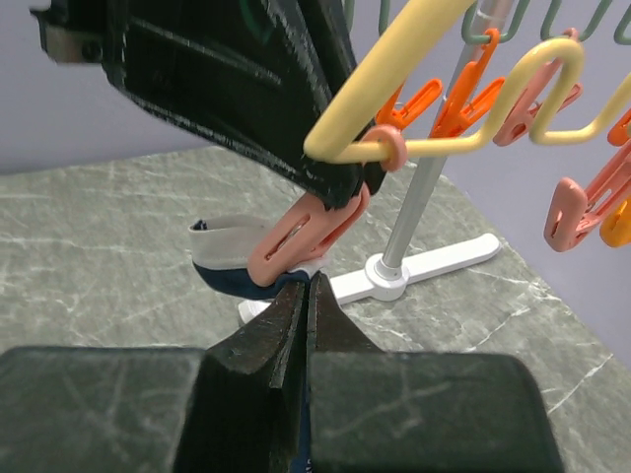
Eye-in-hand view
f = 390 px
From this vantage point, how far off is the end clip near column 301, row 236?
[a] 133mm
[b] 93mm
a
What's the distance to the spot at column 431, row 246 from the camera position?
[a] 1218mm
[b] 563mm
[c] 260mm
b
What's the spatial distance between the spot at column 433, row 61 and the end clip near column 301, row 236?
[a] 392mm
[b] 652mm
b
